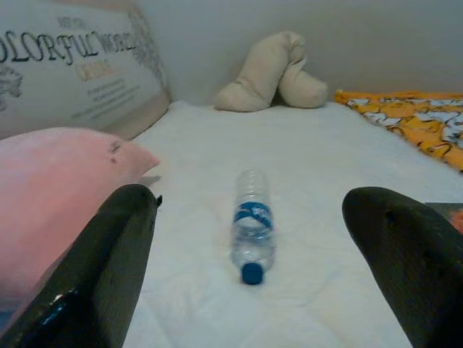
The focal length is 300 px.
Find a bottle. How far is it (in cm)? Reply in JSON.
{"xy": [253, 243], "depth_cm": 40.9}
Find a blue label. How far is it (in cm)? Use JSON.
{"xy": [259, 212], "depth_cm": 42.7}
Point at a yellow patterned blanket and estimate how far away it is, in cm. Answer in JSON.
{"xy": [428, 119], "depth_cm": 95.9}
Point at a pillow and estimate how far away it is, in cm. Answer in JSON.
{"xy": [60, 173], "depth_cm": 38.4}
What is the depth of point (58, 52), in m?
0.693
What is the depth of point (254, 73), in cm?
121.8
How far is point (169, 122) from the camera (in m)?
1.090
